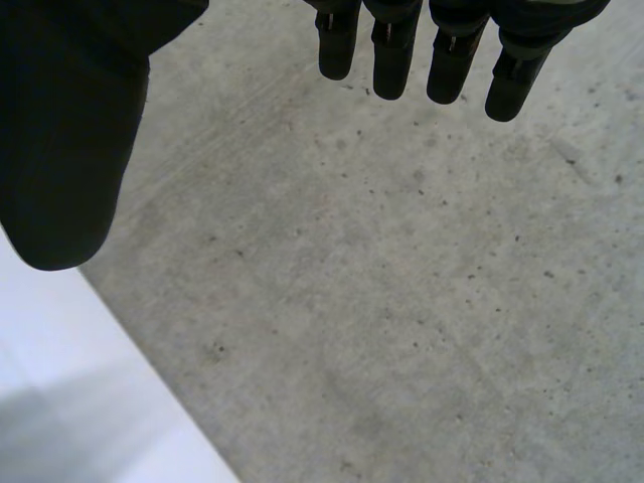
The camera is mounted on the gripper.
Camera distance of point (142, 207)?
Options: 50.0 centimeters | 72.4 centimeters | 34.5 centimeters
50.0 centimeters
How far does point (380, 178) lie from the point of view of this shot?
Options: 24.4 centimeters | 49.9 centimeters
49.9 centimeters
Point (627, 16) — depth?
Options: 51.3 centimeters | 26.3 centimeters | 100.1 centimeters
51.3 centimeters
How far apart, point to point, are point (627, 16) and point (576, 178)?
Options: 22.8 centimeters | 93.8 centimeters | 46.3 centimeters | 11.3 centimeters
22.8 centimeters
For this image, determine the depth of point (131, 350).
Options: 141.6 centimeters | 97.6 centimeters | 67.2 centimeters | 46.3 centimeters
46.3 centimeters
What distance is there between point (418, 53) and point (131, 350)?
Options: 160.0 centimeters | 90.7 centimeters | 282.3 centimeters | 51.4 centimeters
51.4 centimeters
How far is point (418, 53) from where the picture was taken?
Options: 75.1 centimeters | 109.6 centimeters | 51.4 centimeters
51.4 centimeters
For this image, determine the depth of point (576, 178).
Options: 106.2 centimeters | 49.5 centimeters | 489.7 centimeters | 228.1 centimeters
49.5 centimeters
